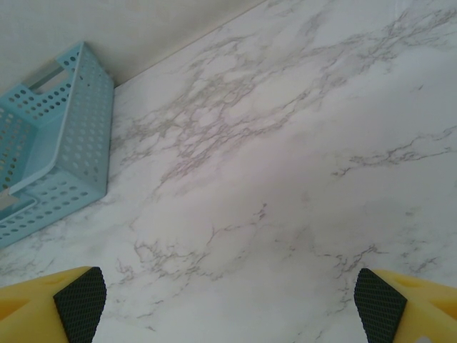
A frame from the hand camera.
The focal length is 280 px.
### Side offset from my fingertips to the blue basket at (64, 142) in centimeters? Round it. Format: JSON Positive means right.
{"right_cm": -19}

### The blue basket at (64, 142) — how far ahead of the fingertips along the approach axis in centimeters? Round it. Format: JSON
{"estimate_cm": 23}

